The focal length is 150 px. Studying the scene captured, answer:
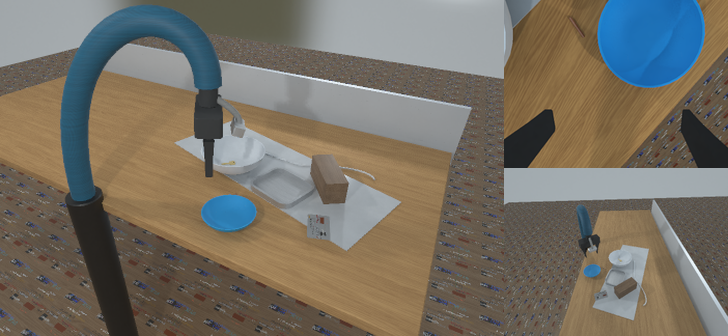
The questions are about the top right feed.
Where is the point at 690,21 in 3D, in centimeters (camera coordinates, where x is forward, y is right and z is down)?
(18.6, 9.6, -8.1)

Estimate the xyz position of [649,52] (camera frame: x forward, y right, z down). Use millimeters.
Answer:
(219, 50, -46)

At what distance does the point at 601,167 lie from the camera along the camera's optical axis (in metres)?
0.316

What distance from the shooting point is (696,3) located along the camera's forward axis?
166 millimetres

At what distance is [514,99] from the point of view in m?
0.272

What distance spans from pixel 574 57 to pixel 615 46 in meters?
0.066

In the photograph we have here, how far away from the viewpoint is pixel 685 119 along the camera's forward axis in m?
0.093

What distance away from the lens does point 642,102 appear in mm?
255

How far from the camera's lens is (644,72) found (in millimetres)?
222

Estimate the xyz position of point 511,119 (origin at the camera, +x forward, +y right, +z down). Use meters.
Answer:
(0.288, -0.175, 0.059)

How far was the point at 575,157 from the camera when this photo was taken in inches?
12.22

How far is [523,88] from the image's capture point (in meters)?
0.263

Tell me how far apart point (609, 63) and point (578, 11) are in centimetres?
8.2

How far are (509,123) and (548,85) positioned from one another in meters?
0.105

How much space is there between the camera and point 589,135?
0.289 metres
